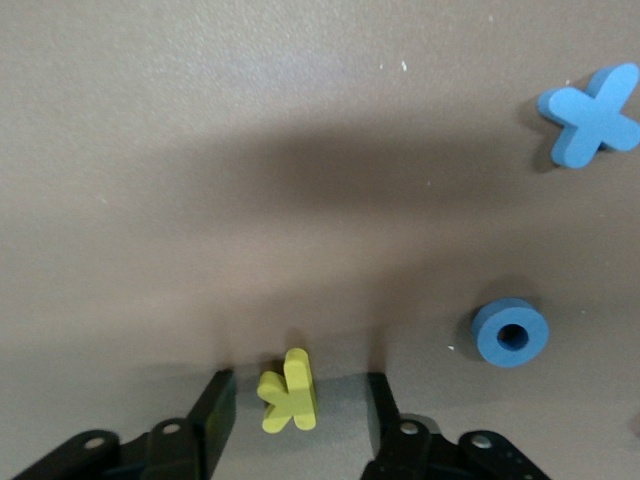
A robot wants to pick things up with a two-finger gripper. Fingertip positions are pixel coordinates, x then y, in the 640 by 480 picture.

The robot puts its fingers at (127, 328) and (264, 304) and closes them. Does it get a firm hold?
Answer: No

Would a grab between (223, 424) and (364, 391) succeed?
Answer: Yes

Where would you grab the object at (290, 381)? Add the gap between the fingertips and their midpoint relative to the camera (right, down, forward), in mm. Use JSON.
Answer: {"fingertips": [[234, 393], [342, 383]], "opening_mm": 44, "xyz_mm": [-14, 58, 155]}

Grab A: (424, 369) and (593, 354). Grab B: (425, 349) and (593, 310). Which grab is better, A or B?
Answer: B

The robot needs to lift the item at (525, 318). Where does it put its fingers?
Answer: [[453, 364], [563, 293]]

